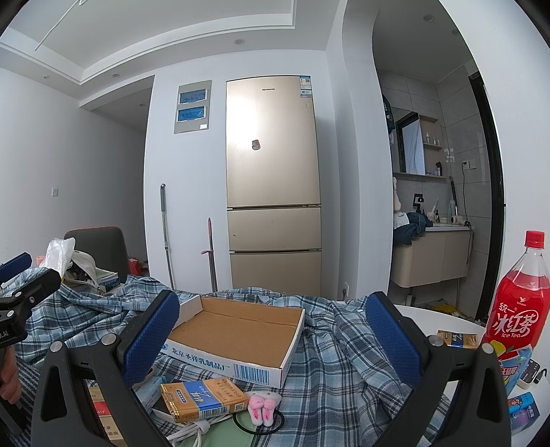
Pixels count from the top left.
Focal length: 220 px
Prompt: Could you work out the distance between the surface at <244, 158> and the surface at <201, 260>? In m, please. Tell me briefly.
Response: About 0.99 meters.

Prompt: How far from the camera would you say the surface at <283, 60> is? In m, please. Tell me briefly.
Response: It's about 1.62 meters away.

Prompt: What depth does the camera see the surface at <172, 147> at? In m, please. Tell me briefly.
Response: About 1.71 meters from the camera.

